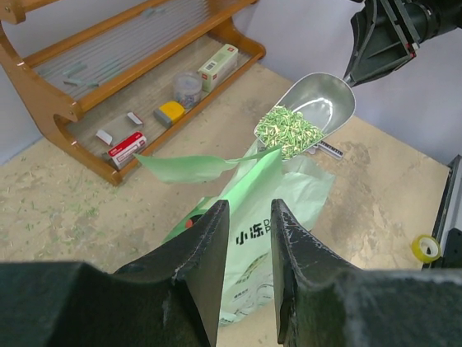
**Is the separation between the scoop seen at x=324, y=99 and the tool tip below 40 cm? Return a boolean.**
True

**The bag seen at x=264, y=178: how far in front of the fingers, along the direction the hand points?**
Roughly 0.095 m.

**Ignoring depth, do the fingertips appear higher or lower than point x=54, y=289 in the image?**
Higher.

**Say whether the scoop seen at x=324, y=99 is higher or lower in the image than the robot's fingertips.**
Higher.

